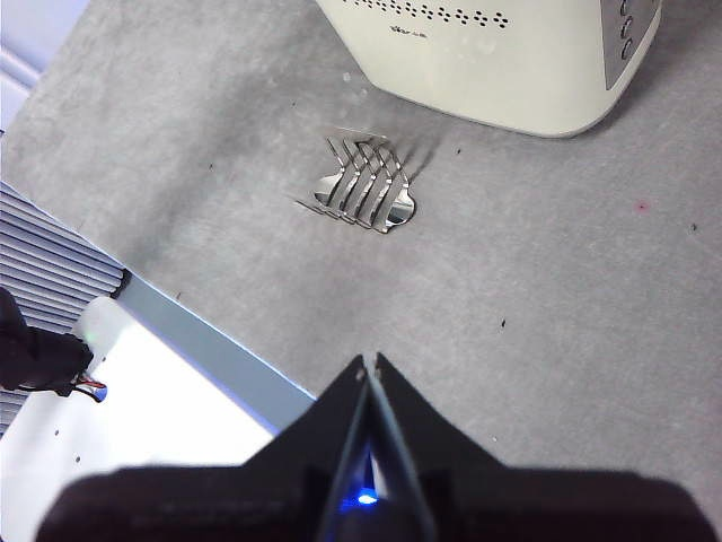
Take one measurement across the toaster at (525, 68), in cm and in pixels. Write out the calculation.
True span ≈ 23.2 cm
Edges: (361, 68), (637, 68)
Span in pixels = 637 - 361 = 276 px
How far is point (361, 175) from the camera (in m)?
0.503
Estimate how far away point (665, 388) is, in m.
0.336
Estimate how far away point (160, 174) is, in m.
0.645
